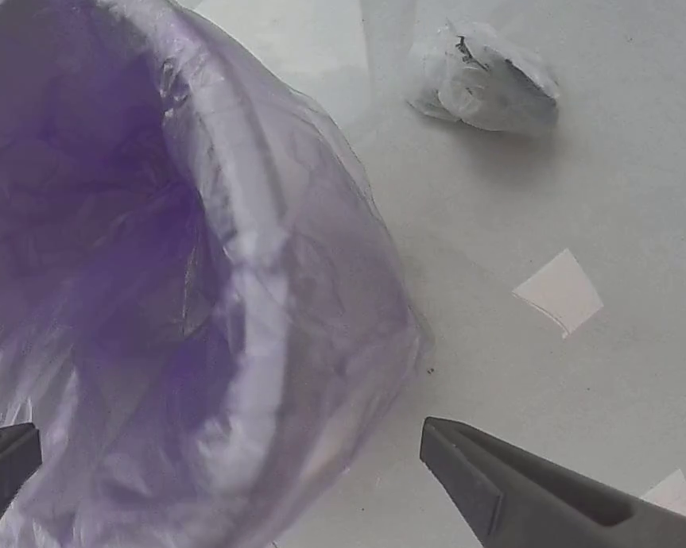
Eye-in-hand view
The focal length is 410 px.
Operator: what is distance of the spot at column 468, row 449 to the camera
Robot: 3 in
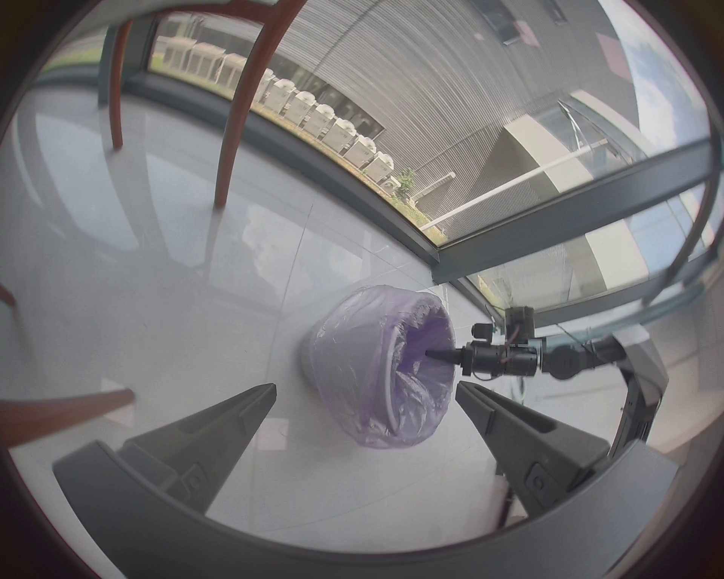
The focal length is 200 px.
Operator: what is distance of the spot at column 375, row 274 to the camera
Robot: 25 in
